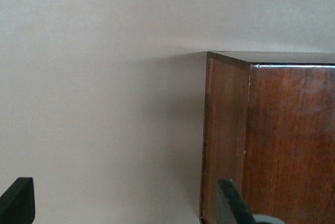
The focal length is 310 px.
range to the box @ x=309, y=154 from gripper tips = 0.325 meters
